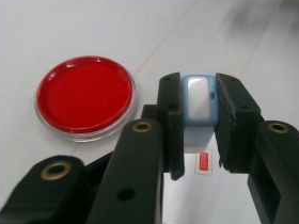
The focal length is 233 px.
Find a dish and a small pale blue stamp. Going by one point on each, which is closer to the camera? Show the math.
Dish: at (84, 97), depth ≈ 19.0 cm
Small pale blue stamp: at (197, 107), depth ≈ 10.3 cm
Compare the depths: 10.3 < 19.0
Closer to the camera: small pale blue stamp
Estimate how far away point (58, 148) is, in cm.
17.8
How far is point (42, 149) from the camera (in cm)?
17.7
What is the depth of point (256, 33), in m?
0.27
